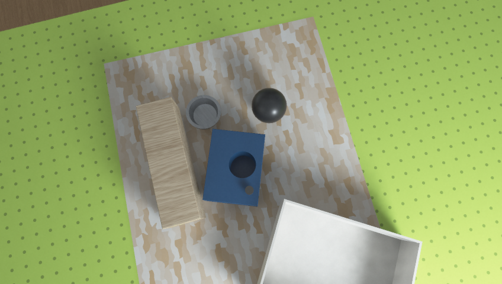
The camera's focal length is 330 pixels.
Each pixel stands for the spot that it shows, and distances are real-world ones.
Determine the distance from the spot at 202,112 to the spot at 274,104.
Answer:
13 cm.
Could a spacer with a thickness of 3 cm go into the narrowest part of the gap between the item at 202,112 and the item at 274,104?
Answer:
Yes.
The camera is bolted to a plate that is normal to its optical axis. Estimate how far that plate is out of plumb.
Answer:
78°.
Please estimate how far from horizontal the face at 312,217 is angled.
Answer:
0°.
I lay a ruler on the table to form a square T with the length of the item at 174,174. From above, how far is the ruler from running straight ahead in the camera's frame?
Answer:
74°.
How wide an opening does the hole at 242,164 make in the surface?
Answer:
4 cm.
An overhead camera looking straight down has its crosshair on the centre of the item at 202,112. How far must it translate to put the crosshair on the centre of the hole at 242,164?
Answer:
11 cm.
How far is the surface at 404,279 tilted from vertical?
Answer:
0°.
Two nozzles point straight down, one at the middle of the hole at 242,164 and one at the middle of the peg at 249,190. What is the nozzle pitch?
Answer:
4 cm.
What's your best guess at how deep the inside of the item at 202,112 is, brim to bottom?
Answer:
2 cm.
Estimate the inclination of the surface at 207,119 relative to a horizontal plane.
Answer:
0°.
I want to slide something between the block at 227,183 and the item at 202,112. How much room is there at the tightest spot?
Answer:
1 cm.
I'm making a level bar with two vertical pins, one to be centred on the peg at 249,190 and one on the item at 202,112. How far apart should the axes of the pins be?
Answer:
15 cm.
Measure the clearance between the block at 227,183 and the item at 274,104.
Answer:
2 cm.
